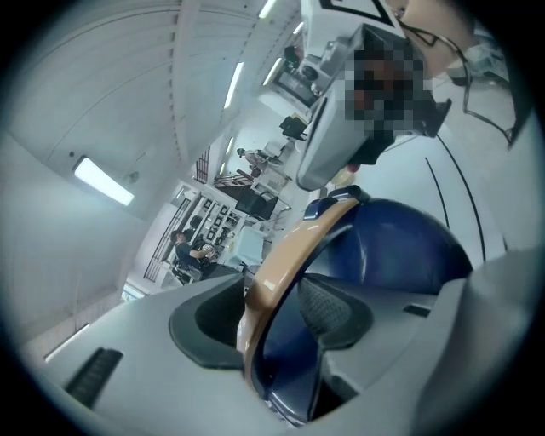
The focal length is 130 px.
Input: Next, the distance between point [289, 132] and point [199, 130]. [metres]
Output: Around 2.41 metres.
Input: How far is point [293, 193] from me, looking through this camera in metres?
Output: I'd estimate 2.90 metres.
Input: Judging from the image, how far is point [283, 219] from point [240, 106] in metres?
Output: It's about 4.52 metres.
Input: How far apart, point to point, are point [293, 193] and point [375, 183] in metres?
Output: Estimated: 2.58 metres.
Input: Tell me if point [283, 219] is nearer to the camera than 2 metres.
Output: No.
Input: Which sits in front relative to the camera, point [375, 183] or point [199, 130]?
Output: Looks like point [375, 183].
Input: How much more distant from the viewpoint is point [287, 187] than point [289, 132] in metres?
Output: 0.89 metres, approximately.
